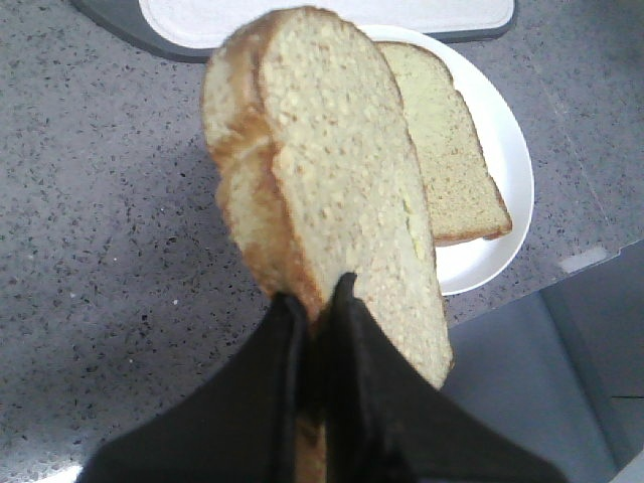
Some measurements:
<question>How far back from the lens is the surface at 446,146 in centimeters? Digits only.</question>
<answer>30.4</answer>
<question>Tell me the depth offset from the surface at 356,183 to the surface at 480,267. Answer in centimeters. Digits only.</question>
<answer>17.0</answer>
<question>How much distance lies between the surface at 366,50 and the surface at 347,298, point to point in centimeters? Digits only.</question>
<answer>8.9</answer>
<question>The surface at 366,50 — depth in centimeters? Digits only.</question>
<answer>16.4</answer>
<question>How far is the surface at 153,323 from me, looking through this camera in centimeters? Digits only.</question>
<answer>24.8</answer>
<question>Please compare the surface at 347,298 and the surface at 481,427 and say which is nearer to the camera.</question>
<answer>surface at 481,427</answer>
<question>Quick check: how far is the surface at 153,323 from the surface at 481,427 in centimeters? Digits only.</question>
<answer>20.8</answer>
